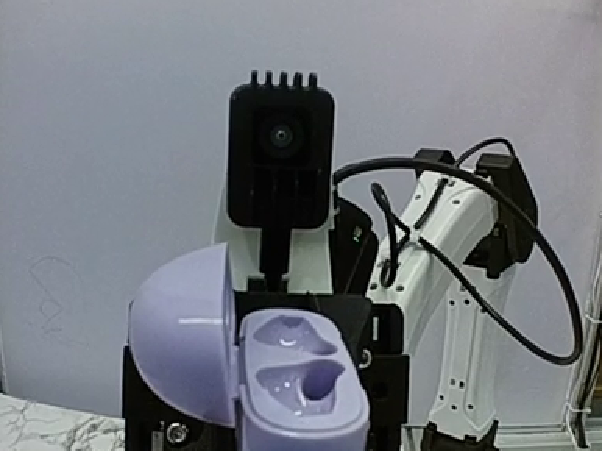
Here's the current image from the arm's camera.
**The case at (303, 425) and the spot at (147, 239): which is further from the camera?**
The spot at (147, 239).

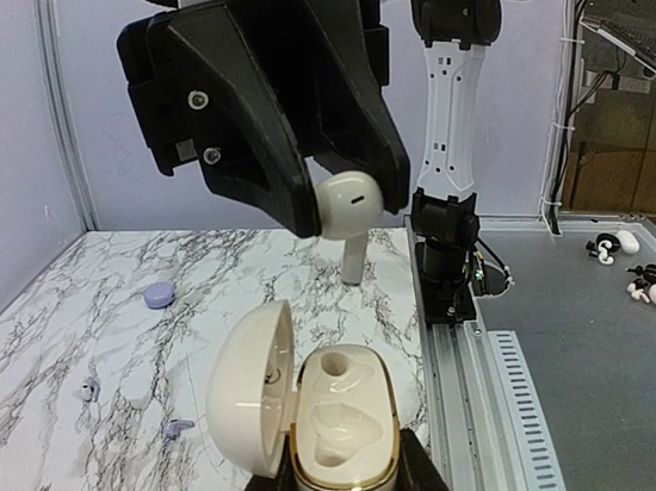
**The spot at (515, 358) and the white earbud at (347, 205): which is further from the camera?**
The spot at (515, 358).

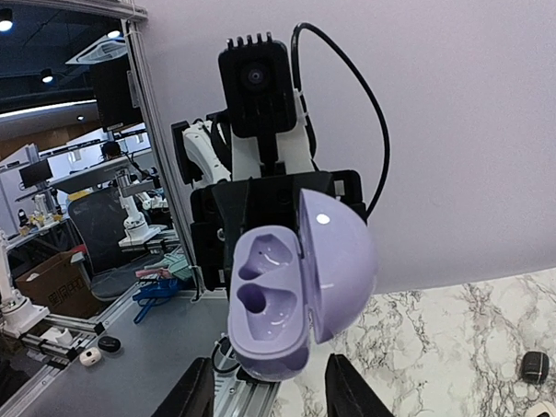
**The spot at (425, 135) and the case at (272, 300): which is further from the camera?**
The spot at (425, 135).

